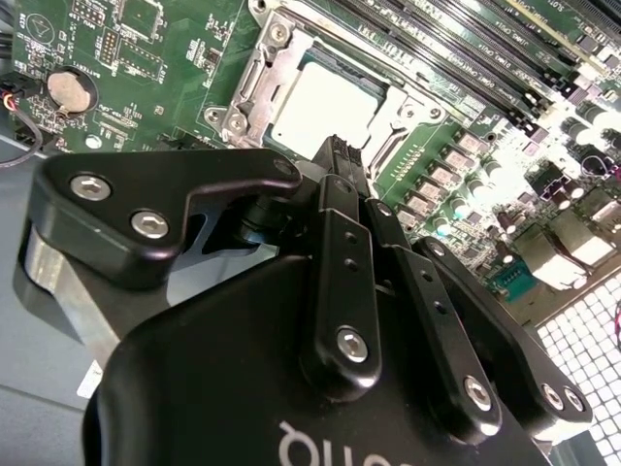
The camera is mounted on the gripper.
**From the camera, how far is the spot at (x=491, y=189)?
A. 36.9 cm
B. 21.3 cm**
B

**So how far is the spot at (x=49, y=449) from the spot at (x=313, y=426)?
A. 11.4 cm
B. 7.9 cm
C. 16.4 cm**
A

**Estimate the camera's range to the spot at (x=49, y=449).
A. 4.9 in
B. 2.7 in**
A

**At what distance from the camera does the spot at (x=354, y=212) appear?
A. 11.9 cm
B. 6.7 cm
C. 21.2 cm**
A

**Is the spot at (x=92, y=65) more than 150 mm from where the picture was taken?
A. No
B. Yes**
B

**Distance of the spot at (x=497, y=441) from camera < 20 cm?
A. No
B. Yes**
B

